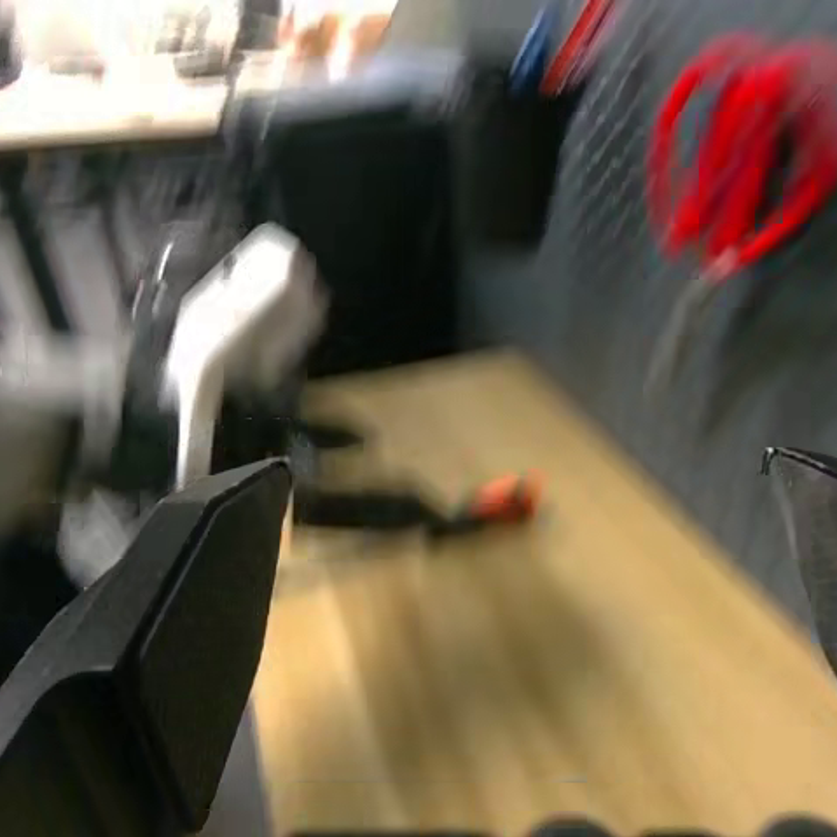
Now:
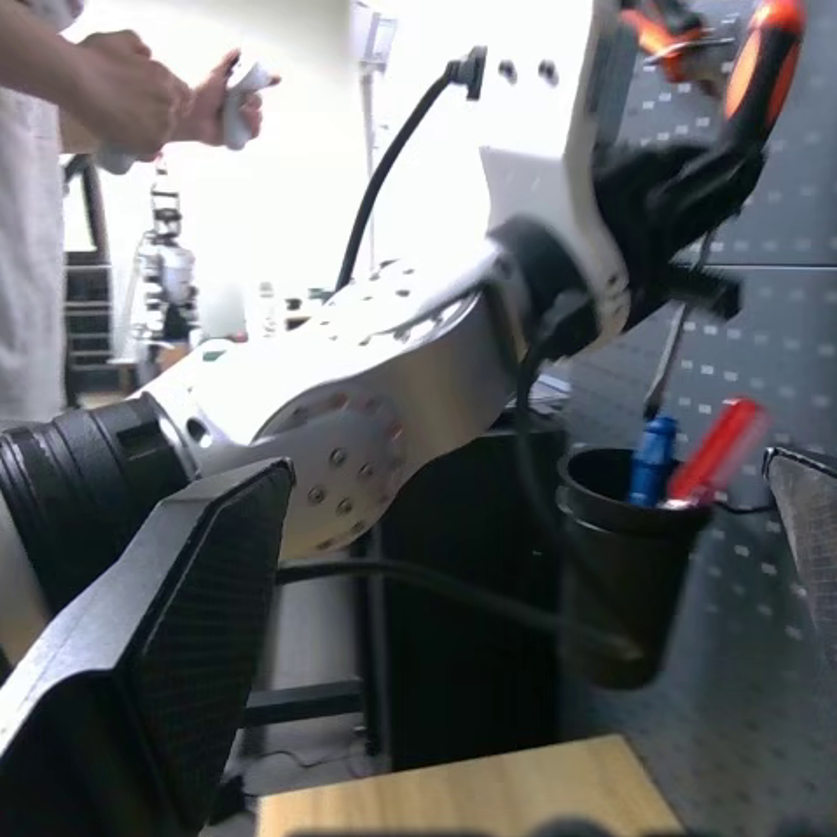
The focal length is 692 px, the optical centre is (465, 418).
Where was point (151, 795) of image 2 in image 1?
on the gripper
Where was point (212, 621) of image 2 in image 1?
on the gripper
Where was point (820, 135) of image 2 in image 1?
out of view
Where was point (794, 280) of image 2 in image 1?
out of view
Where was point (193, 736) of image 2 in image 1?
on the gripper
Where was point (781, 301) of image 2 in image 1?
out of view
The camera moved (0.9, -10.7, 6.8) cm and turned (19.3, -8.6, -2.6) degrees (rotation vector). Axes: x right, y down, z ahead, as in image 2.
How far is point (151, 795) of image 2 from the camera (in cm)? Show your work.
In image 1: it moves with the camera, so can't triangulate
Estimated depth: about 6.6 cm
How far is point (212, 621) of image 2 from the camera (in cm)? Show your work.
In image 1: it moves with the camera, so can't triangulate
Estimated depth: about 7.5 cm
